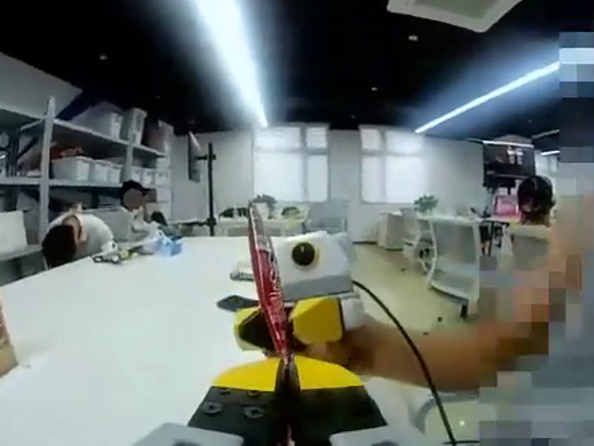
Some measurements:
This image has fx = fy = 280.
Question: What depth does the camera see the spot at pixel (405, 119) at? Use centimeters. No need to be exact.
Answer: Around 488 cm

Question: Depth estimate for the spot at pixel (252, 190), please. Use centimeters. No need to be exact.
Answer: Around 508 cm

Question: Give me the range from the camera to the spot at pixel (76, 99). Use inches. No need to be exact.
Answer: Around 96 in

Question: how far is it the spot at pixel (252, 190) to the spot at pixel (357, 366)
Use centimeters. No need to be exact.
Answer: Around 496 cm

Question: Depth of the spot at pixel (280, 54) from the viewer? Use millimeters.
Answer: Around 2769 mm

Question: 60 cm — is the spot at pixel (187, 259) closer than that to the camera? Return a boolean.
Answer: False

